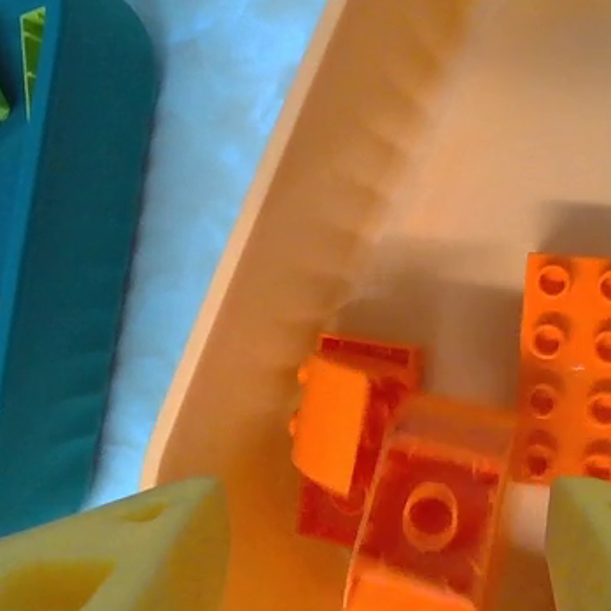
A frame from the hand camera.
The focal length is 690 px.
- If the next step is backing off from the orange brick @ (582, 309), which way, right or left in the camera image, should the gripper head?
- Left
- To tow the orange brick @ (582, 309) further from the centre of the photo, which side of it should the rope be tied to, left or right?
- Right
